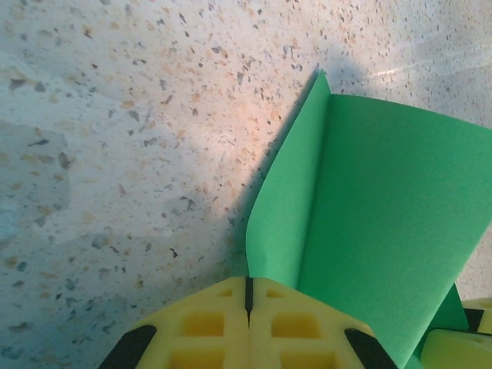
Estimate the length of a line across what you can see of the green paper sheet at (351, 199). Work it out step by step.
Actual span ≈ 7.4 cm
Edge pixels: (275, 159), (466, 260)
Apparent span = √((466 − 275)² + (260 − 159)²) = 216 px
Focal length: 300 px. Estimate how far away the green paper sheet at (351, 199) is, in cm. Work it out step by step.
Distance from the camera = focal length × actual span / apparent span = 300 × 7.4 / 216 = 10.3 cm
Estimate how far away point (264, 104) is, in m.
0.11
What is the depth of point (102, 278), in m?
0.08
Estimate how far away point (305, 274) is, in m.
0.12
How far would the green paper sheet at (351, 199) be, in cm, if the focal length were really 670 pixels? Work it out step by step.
Distance from the camera = focal length × actual span / apparent span = 670 × 7.4 / 216 = 23.0 cm
